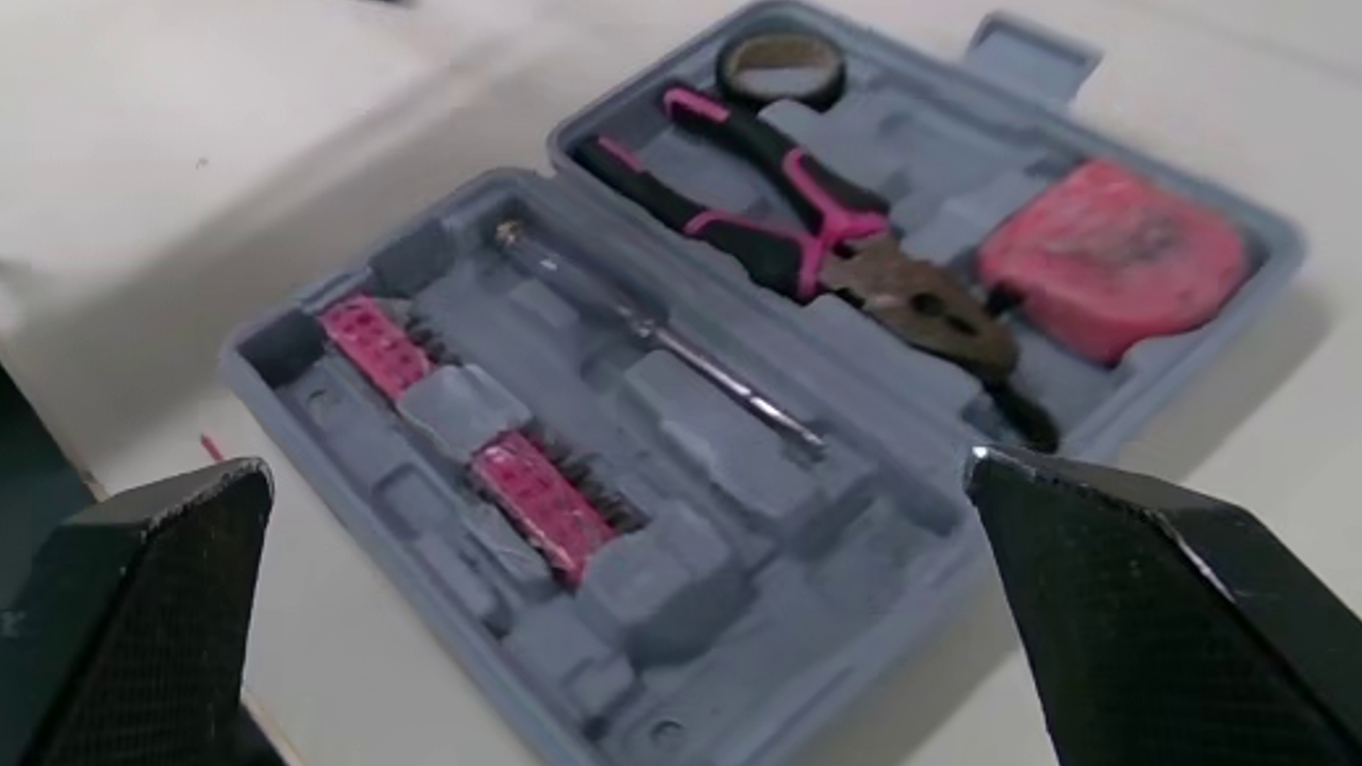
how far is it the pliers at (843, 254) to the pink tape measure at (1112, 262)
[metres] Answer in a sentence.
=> As the crow flies, the pliers at (843, 254) to the pink tape measure at (1112, 262) is 0.071 metres.
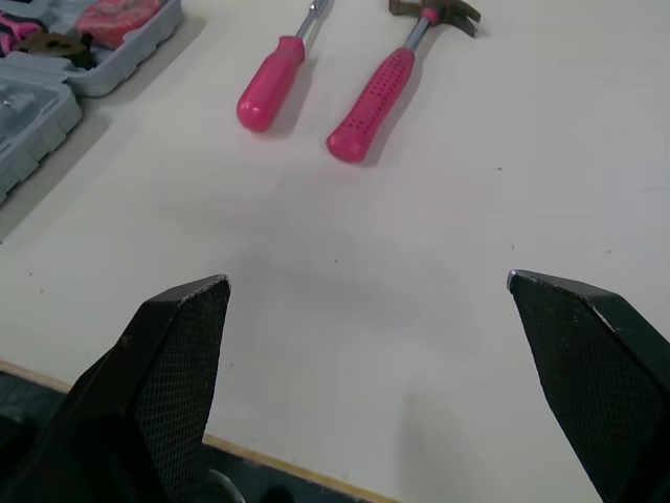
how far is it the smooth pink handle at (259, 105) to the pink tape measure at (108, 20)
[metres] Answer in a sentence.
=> As the crow flies, the smooth pink handle at (259, 105) to the pink tape measure at (108, 20) is 0.154 metres.
